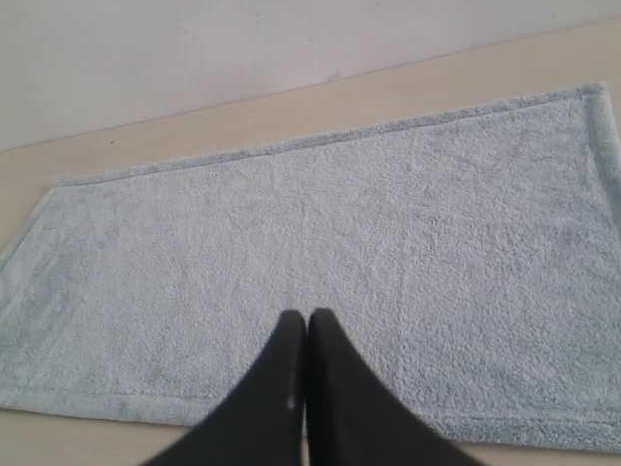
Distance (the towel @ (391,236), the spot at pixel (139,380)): 26.6 cm
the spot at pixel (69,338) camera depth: 52.8 cm
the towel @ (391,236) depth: 45.8 cm
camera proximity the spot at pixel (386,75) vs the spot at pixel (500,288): the spot at pixel (500,288)
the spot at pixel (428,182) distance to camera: 48.6 cm
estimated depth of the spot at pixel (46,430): 45.9 cm
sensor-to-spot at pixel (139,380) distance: 45.6 cm
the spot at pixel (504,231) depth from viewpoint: 41.8 cm
